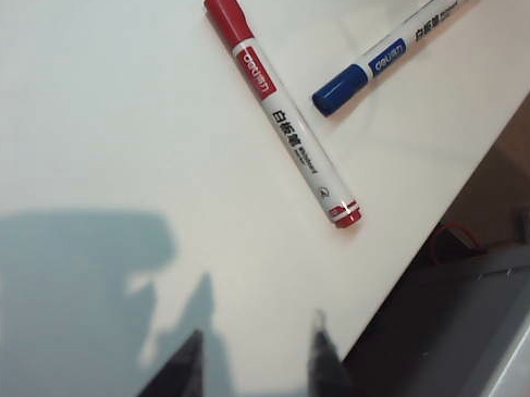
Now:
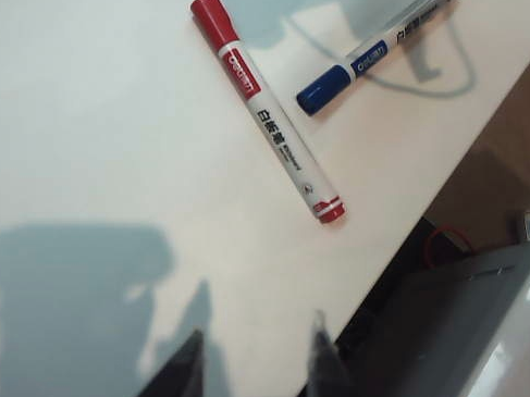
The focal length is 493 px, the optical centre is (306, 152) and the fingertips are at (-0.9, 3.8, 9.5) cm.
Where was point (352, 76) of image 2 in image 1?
[369, 76]
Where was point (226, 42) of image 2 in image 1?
[241, 40]
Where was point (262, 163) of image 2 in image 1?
[275, 164]
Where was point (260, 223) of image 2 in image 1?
[272, 225]
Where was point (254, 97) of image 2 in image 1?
[269, 97]
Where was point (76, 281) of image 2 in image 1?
[76, 270]
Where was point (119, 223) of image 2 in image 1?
[122, 214]
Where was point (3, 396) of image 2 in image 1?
[2, 387]
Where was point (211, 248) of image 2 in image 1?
[218, 245]
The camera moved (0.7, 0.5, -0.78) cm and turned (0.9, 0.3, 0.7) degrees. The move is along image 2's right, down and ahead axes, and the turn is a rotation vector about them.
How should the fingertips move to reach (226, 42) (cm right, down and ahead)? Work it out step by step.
Match in image 1: (241, 40)
Lens distortion: small
Corrected for the turn = (241, 40) rotated by (-0.9, -0.3, -0.7) degrees = (237, 49)
Shift in x = 237 - 226 = 11 px
Pixels from centre = 237 - 306 = -69 px
Depth = (focal length * move right - pixels from centre * move ahead) / shift = (493 * 0.7 - (-69) * (-0.78)) / 11 = (345.1 - 53.82) / 11 = 291.28 / 11 = 26.5 cm
Right of the camera = (x - centre x) * depth / focal length = (226 - 306) * 26.5 / 493 = -4.3 cm
Down from the camera = (y - centre y) * depth / focal length = (42 - 152) * 26.5 / 493 = -5.9 cm
From the fingertips = (right, down, depth) - fingertips = (-4.3, -5.9, 26.5) - (-0.9, 3.8, 9.5) = (-3.4, -9.7, 17.0) cm
Between the fingers? no
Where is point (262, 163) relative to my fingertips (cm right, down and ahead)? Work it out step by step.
Match in image 1: (275, 164)
Lens distortion: small, but the point shifts too little to triangulate reliably
Estimated depth: about 27.3 cm
Right of the camera = (x - centre x) * depth / focal length = (262 - 306) * 27.3 / 493 = -2.4 cm
Down from the camera = (y - centre y) * depth / focal length = (163 - 152) * 27.3 / 493 = 0.6 cm
From the fingertips = (right, down, depth) - fingertips = (-2.4, 0.6, 27.3) - (-0.9, 3.8, 9.5) = (-1.5, -3.2, 17.8) cm
Between the fingers? no
